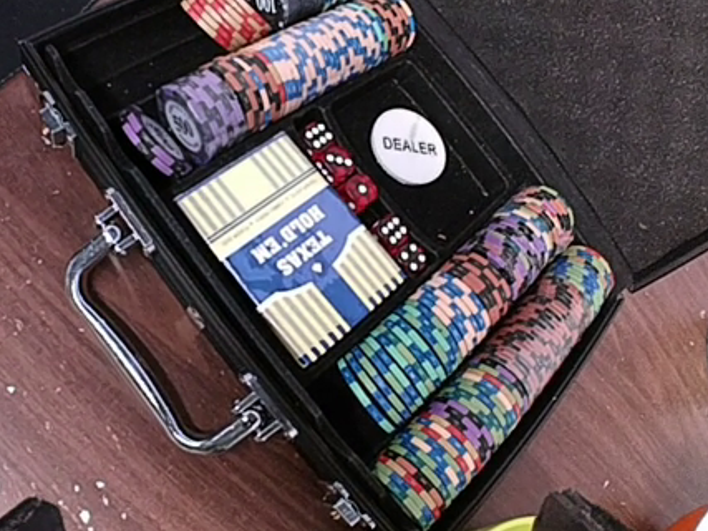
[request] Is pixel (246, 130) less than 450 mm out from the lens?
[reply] yep
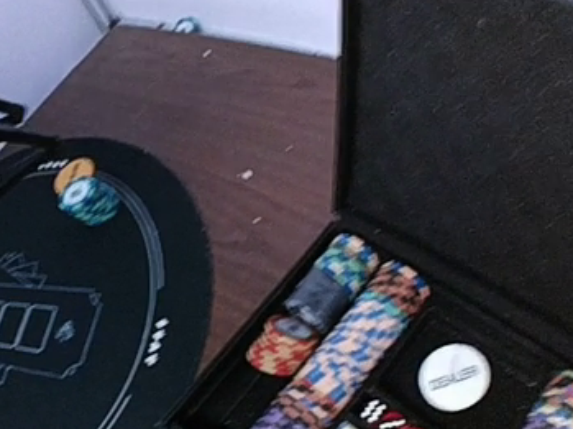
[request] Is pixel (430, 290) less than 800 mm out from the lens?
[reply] yep
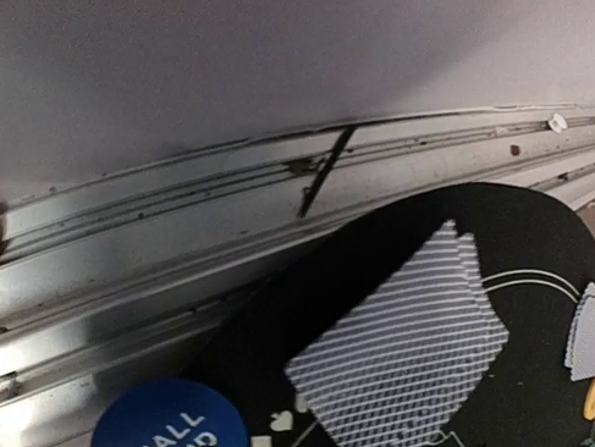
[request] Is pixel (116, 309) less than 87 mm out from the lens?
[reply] nope
